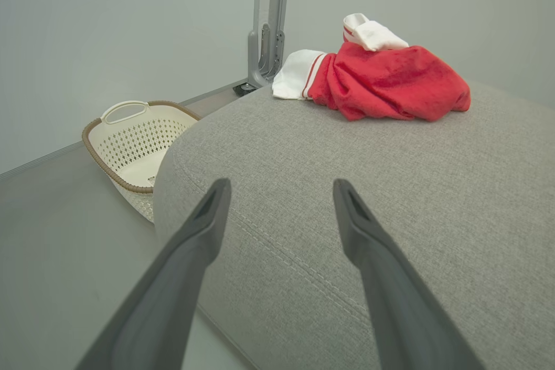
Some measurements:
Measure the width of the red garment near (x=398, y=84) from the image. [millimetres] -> 69 mm
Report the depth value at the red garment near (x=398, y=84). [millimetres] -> 270 mm
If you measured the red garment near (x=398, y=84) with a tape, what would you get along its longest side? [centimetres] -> 16.6 cm
